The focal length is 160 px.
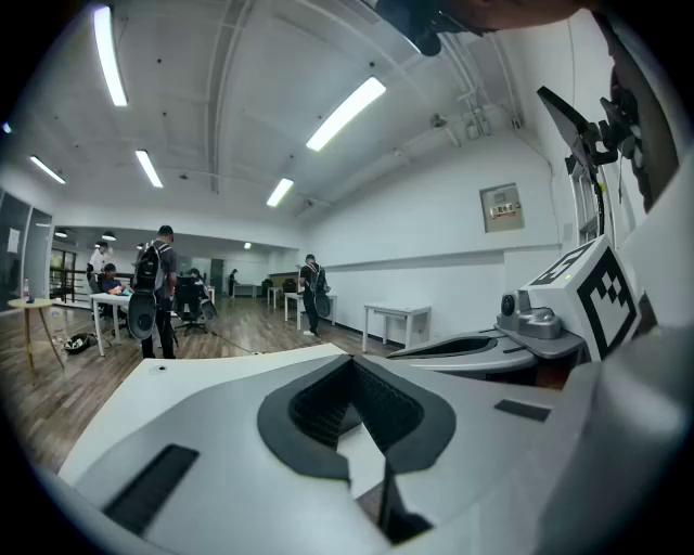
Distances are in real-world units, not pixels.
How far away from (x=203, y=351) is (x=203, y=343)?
341 millimetres

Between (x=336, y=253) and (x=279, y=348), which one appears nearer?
(x=279, y=348)

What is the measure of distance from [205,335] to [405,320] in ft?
11.251

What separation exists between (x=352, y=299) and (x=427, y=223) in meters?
2.043

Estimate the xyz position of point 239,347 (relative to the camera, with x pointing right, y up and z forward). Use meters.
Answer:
(-1.673, -1.081, 2.093)

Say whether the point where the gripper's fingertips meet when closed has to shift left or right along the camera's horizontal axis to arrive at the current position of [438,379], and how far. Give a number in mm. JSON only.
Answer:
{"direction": "right", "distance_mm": 33}

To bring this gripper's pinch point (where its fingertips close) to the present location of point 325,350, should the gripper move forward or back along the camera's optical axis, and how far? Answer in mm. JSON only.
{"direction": "forward", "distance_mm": 571}

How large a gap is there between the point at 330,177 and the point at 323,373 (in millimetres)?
3712

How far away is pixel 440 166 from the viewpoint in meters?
1.982

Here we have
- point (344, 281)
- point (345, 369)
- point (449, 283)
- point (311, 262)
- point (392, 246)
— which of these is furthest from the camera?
point (344, 281)

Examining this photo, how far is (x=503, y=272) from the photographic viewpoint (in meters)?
1.489

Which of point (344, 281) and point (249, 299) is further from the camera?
point (249, 299)

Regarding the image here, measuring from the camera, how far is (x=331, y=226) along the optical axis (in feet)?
13.050

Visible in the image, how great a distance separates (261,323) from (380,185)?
12.737 feet

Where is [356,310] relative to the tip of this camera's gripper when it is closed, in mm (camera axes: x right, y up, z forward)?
(119, -660, 3223)

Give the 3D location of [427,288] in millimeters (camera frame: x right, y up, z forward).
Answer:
(1117, -186, 2232)

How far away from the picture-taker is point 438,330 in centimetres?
207.2

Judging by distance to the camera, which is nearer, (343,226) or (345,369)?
(345,369)

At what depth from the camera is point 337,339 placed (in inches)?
111.95

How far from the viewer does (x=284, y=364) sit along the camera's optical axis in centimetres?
52.0

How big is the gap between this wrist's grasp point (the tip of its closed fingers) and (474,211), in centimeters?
237.3

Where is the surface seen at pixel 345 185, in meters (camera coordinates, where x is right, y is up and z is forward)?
(-0.100, 1.922, 3.239)

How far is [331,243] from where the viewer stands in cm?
395.7

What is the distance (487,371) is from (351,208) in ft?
12.129

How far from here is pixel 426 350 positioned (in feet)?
0.420

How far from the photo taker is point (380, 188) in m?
2.852

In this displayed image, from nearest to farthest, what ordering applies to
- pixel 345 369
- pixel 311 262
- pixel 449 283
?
pixel 345 369, pixel 449 283, pixel 311 262
